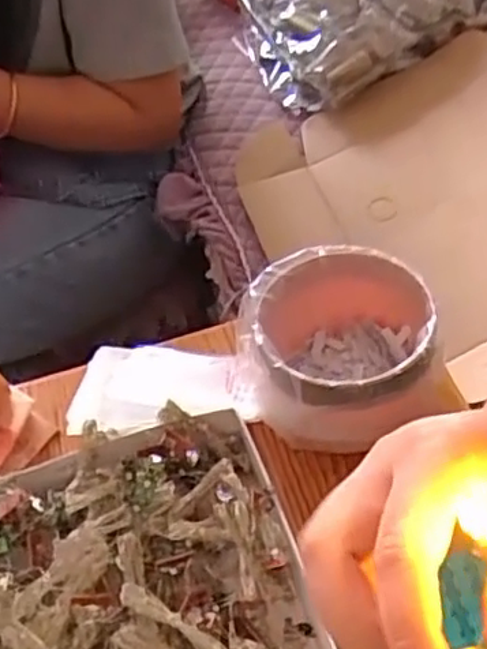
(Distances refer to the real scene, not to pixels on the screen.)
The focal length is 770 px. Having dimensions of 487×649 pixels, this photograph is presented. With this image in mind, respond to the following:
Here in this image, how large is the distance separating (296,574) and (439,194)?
0.46 meters

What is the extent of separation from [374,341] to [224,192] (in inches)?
15.75

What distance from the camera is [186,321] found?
1238mm

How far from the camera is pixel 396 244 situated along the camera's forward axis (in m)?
0.75

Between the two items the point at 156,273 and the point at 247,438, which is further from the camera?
the point at 156,273

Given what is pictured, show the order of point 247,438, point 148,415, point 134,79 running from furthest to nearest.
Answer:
point 134,79 > point 148,415 > point 247,438

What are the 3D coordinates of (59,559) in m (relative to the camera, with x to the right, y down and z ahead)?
(-0.098, 0.128, 0.430)

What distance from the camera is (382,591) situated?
0.21 metres

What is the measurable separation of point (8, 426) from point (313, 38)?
1.881 ft

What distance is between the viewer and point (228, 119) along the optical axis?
3.222 ft

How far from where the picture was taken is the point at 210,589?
44.1cm

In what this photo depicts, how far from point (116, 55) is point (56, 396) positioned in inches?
16.24

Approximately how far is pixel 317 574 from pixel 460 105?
0.71 metres

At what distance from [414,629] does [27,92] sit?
782mm

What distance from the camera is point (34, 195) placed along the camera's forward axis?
0.94m

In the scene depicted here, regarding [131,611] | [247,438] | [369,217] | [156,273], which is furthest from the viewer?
[156,273]

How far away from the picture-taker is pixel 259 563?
0.43 meters

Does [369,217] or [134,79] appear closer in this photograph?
[369,217]

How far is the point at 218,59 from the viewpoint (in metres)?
1.08

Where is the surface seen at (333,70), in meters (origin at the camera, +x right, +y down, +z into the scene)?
(0.102, -0.283, 0.861)

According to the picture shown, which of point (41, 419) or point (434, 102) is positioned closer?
point (41, 419)

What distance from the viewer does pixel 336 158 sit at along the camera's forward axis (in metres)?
0.85

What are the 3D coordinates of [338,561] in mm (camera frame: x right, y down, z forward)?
(29, 71, 228)
